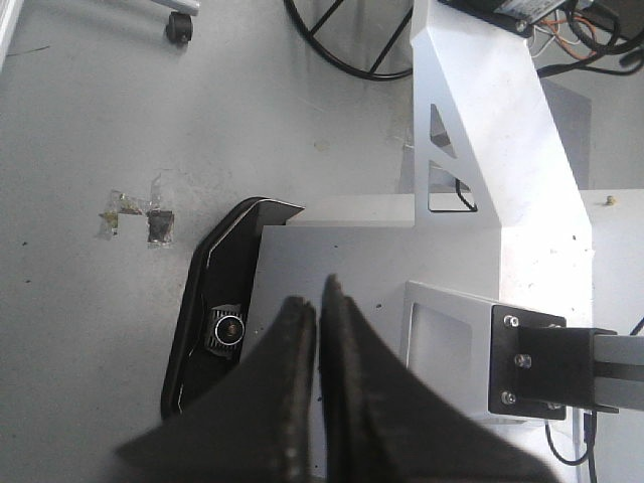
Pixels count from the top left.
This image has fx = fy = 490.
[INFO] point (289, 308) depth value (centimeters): 12.0
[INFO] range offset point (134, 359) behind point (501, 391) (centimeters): 54.3
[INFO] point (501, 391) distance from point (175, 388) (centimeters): 64.7
